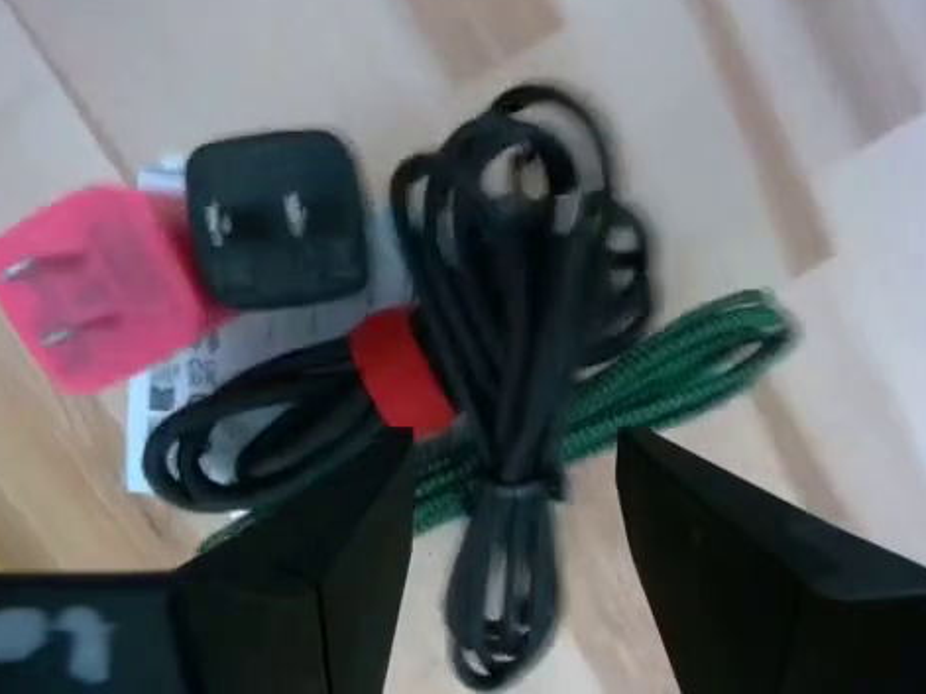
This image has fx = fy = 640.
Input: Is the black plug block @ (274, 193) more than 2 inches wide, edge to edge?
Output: No.
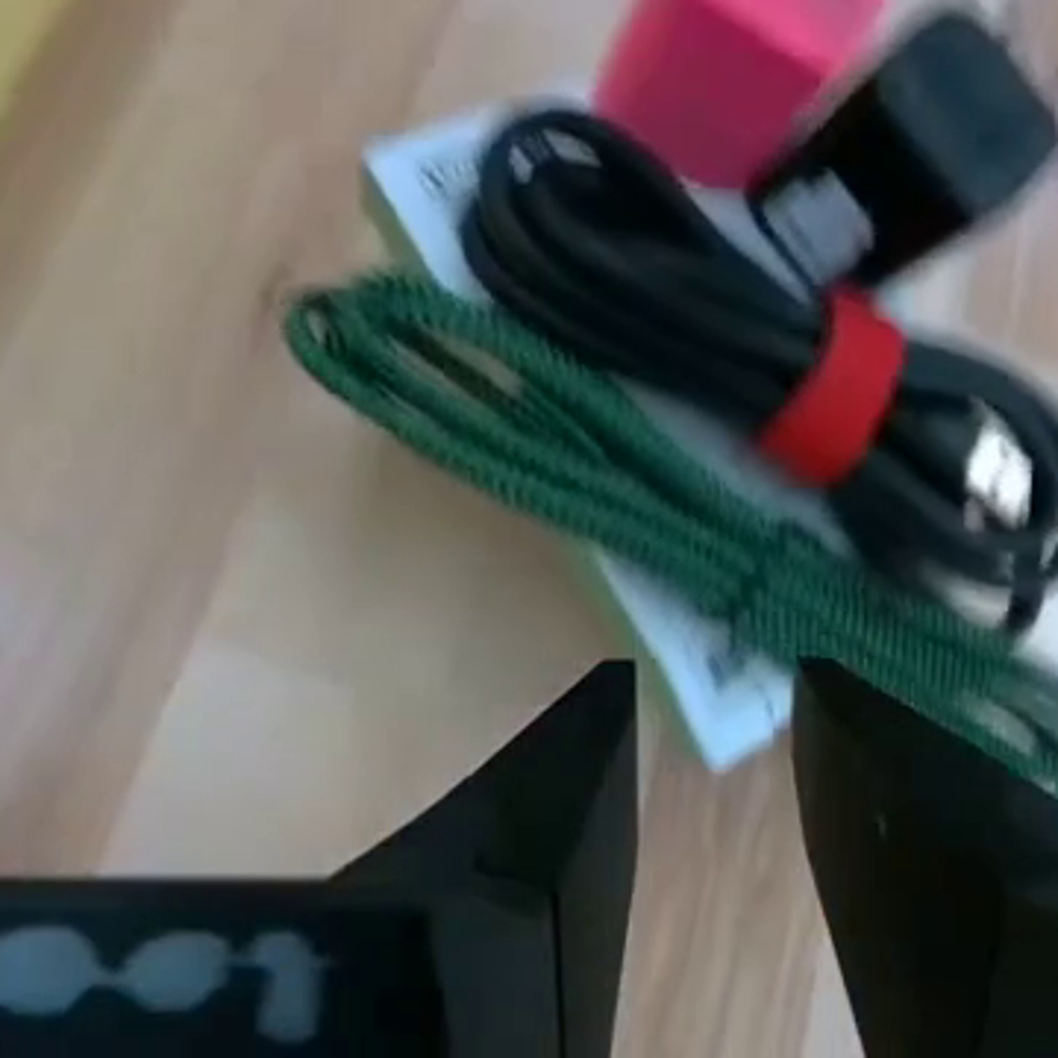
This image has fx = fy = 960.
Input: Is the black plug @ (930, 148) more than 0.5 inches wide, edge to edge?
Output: Yes.
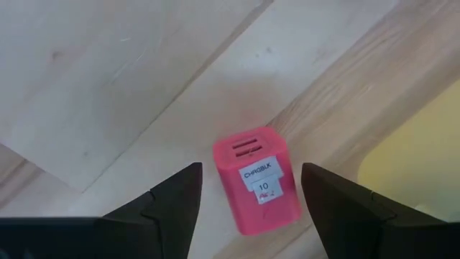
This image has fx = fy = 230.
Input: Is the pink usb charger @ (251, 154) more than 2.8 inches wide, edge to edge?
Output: No.
